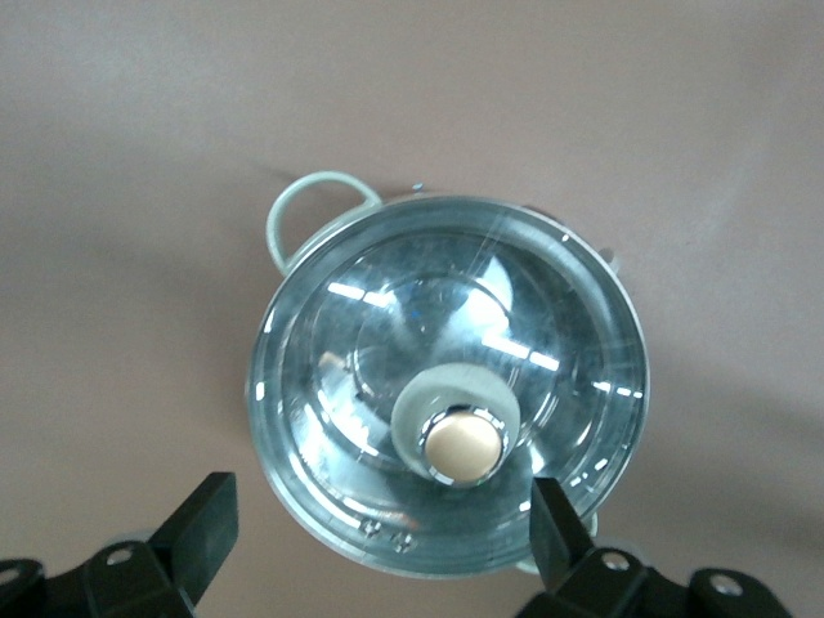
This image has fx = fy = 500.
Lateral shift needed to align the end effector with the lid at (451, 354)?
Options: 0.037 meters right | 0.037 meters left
0.037 meters right

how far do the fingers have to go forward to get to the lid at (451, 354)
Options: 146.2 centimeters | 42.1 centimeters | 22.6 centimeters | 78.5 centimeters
22.6 centimeters

